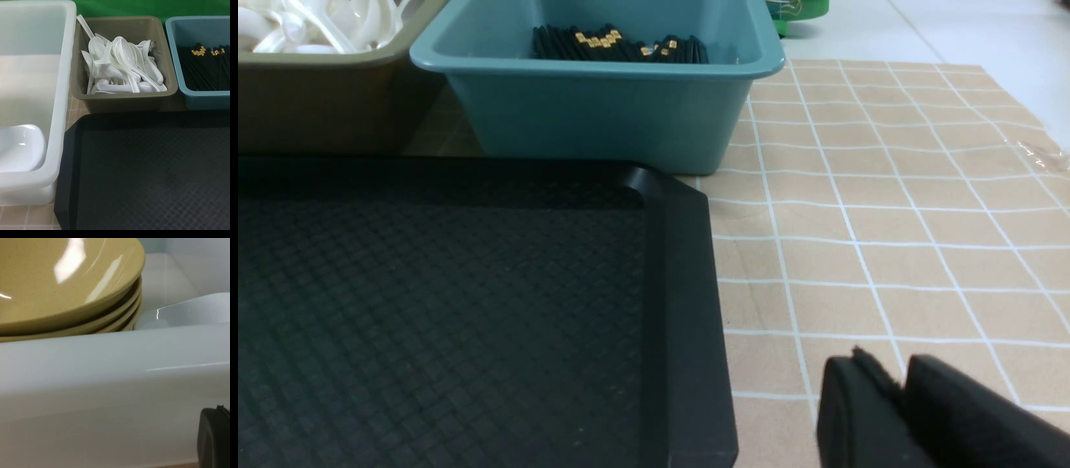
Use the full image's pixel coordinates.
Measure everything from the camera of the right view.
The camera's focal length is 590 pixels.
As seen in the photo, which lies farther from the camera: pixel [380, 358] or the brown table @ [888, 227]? The brown table @ [888, 227]
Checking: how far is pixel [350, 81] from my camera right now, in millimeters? Approx. 353mm
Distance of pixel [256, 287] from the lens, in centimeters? Approx. 31.8cm
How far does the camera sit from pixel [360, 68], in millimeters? Approx. 345mm
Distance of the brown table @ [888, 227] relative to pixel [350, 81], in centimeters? Approx. 34.1cm
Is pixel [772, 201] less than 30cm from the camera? No
